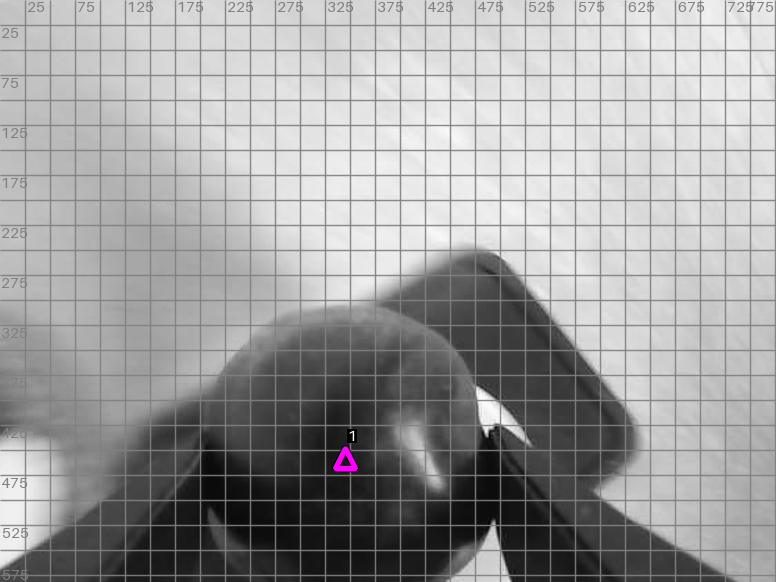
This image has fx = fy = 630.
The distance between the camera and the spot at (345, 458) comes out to 10 cm.
